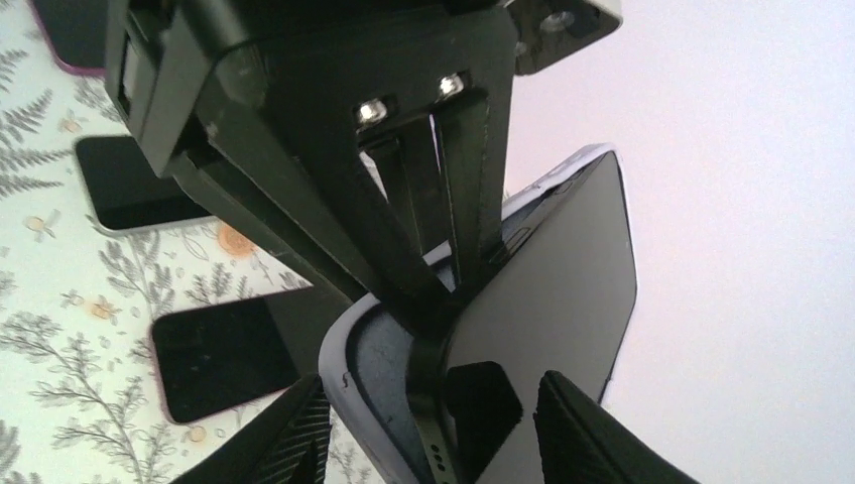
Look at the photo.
- the black phone at (x=236, y=348) horizontal offset from tool tip: 0.140 metres to the left
